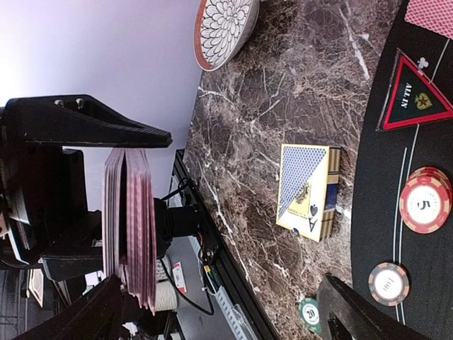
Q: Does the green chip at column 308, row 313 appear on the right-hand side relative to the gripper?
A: yep
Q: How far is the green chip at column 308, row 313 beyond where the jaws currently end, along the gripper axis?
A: Looks like 73 mm.
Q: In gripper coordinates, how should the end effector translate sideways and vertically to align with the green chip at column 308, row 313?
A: Go 98 mm to the right and 152 mm down.
